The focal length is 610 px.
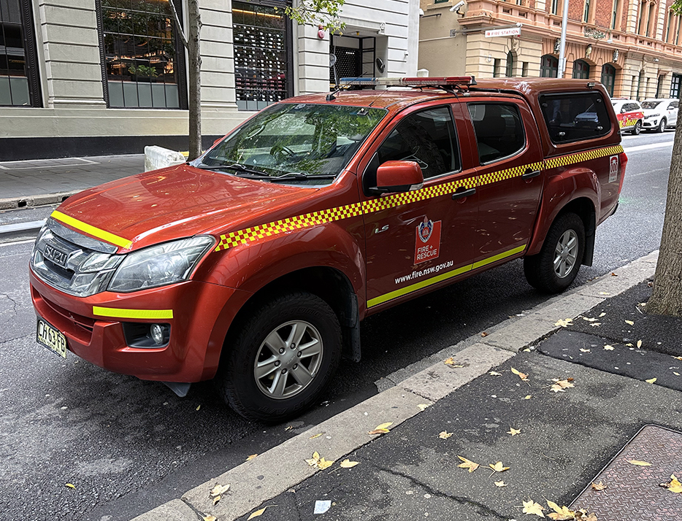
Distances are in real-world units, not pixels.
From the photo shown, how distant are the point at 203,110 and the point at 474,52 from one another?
21163mm

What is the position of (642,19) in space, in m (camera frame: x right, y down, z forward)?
(22.41, -17.95, 45.10)

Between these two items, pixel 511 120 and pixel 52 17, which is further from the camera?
pixel 52 17

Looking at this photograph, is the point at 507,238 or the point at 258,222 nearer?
the point at 258,222

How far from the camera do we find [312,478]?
10.2ft

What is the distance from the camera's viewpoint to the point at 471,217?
15.6 ft

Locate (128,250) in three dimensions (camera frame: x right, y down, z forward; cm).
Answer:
(-111, -5, 323)

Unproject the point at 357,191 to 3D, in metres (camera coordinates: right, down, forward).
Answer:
(0.11, -0.44, 3.91)

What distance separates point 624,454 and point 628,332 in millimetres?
1871

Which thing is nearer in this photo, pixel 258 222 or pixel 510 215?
pixel 258 222

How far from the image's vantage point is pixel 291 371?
3.67 metres

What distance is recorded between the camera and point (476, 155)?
15.7ft

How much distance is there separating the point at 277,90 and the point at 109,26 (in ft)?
18.8

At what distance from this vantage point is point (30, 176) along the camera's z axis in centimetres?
1321

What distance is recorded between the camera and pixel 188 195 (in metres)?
3.83

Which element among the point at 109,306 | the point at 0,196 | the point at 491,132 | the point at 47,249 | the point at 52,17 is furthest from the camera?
the point at 52,17

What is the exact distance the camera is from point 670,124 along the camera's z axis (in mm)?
30485

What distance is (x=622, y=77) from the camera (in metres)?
44.3

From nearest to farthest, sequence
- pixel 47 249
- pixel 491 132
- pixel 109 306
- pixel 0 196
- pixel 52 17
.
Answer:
pixel 109 306
pixel 47 249
pixel 491 132
pixel 0 196
pixel 52 17

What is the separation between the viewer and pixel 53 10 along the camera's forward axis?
15.1 m

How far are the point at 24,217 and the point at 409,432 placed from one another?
27.9ft

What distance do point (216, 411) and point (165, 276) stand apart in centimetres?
114

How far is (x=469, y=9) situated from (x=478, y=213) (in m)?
33.0
